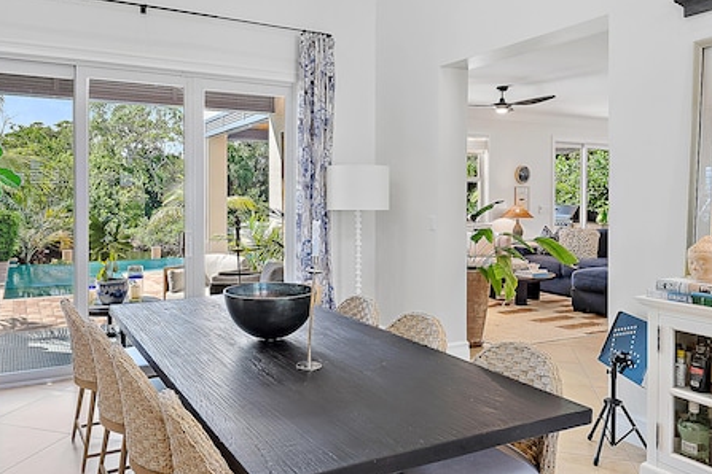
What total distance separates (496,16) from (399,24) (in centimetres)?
121

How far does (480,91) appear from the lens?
321 inches

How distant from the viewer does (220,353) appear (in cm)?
231

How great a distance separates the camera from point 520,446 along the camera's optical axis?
2146 mm

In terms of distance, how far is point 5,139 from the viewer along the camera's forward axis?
411 cm

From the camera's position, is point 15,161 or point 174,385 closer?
point 174,385

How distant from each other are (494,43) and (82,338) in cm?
329

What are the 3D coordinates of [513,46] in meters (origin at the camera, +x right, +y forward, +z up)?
(1.08, 4.17, 1.32)

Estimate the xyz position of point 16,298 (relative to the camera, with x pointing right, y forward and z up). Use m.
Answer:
(-2.48, 4.20, -0.45)

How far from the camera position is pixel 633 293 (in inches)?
135

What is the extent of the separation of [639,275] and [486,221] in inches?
260

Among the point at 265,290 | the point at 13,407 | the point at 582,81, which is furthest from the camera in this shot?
the point at 582,81

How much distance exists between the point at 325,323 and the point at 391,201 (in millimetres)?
2693

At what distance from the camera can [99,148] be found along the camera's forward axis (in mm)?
4406

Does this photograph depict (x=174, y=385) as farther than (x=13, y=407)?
No

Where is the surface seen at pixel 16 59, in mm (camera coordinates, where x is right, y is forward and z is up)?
(-2421, 4054, 1267)

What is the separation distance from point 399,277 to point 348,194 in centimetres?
94

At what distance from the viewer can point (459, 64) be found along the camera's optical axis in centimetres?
470

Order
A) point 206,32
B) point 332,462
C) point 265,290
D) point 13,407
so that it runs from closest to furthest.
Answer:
point 332,462 < point 265,290 < point 13,407 < point 206,32

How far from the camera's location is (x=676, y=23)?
124 inches

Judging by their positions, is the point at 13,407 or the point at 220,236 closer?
the point at 13,407

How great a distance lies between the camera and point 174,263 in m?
4.76

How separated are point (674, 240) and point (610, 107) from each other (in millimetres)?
835
